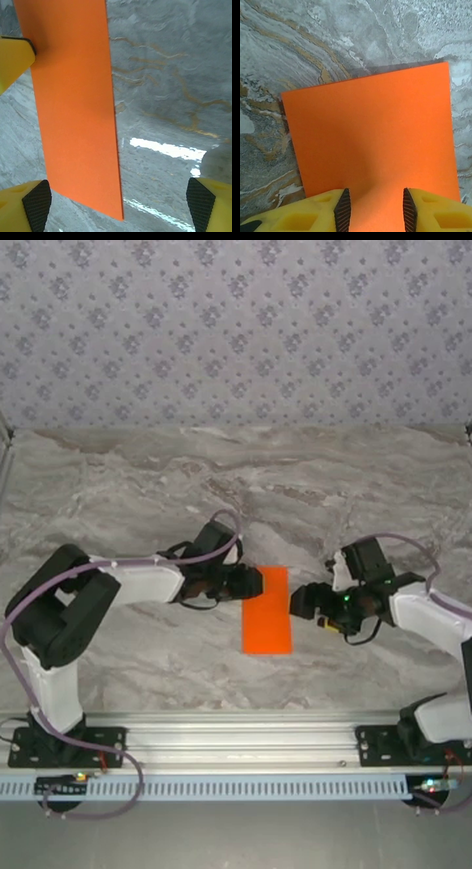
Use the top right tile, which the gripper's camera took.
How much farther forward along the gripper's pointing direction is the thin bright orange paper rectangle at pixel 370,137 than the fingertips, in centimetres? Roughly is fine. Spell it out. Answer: two centimetres
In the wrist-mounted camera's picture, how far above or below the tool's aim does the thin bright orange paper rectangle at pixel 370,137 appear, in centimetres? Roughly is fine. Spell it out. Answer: up: two centimetres
